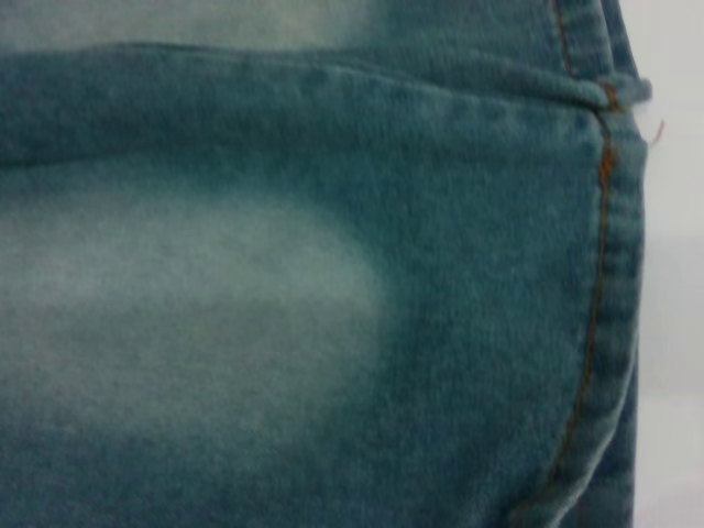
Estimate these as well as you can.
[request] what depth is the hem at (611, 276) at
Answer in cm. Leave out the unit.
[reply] 21.7
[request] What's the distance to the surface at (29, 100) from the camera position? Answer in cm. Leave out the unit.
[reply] 23.5
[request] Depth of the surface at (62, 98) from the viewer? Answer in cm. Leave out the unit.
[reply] 23.3
